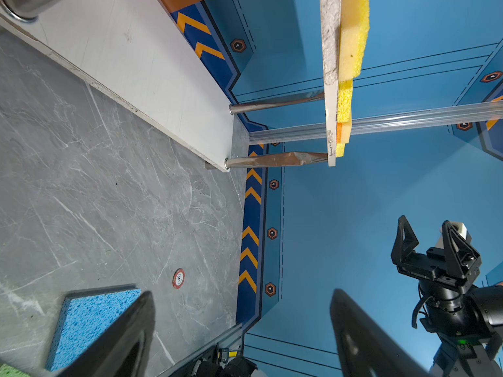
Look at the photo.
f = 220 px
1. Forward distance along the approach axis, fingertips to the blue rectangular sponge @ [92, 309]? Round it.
6 inches
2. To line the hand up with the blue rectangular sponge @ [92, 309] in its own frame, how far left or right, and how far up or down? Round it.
left: 8 inches; down: 8 inches
